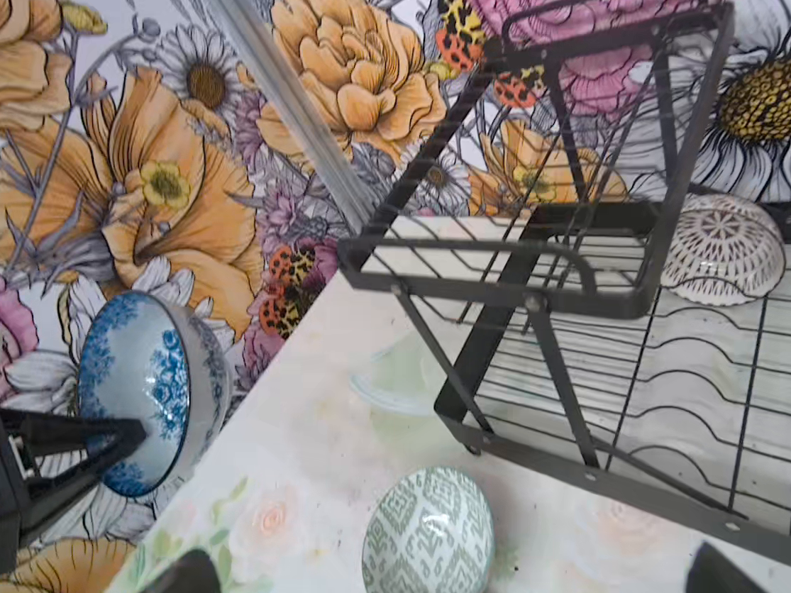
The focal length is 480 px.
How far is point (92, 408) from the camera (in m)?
0.322
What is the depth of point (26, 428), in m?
0.278
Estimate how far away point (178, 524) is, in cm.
59.0
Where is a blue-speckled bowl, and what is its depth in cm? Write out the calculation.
Pixel: (150, 383)
Opposite edges: (78, 372), (220, 428)
Apparent size = √((220 − 78)² + (428 − 372)²) = 153 px
Actual size ≈ 10.6 cm
Distance = focal length × actual size / apparent size = 480 × 10.6 / 153 = 33.3 cm
